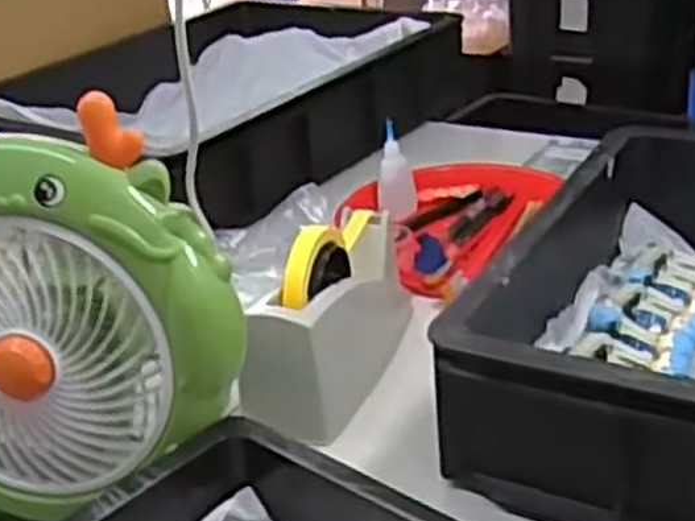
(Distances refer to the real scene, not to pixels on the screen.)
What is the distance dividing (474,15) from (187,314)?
2301 millimetres

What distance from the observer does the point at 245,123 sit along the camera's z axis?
1.025 meters

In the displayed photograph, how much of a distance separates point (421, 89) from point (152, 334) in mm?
778

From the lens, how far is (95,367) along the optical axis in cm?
59.8

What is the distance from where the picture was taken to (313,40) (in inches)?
56.60

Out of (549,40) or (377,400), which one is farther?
(549,40)

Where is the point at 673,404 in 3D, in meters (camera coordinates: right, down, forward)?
(0.178, 0.079, 0.563)

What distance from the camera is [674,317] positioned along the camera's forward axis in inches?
30.98

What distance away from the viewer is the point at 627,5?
238.2 centimetres

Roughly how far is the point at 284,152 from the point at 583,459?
1.898ft

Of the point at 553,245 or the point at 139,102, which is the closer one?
the point at 553,245

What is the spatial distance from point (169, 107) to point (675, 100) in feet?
4.829

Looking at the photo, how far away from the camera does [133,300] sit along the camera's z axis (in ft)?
1.875

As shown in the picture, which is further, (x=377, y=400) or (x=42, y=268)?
(x=377, y=400)

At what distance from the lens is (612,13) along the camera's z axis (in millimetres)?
2388

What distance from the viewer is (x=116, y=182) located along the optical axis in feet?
1.817

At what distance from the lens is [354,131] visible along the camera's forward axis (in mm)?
1173

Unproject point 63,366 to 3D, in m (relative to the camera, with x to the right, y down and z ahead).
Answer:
(-0.169, 0.063, 0.589)

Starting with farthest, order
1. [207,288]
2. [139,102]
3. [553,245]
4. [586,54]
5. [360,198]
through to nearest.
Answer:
[586,54]
[139,102]
[360,198]
[553,245]
[207,288]

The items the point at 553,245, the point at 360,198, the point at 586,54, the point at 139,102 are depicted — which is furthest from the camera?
the point at 586,54

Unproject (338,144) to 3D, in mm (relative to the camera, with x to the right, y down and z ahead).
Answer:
(-11, -133, 1160)

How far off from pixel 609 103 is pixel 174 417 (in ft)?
7.009

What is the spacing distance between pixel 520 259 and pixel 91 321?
294mm
